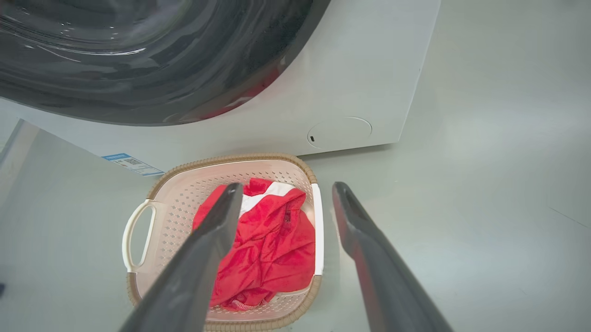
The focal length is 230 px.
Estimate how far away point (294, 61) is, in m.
0.275
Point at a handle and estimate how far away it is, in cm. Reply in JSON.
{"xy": [159, 206], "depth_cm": 39.8}
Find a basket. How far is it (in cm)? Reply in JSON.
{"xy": [185, 186], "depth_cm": 42.3}
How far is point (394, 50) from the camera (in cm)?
26.7
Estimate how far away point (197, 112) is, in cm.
31.2
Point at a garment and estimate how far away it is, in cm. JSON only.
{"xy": [268, 263], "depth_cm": 34.4}
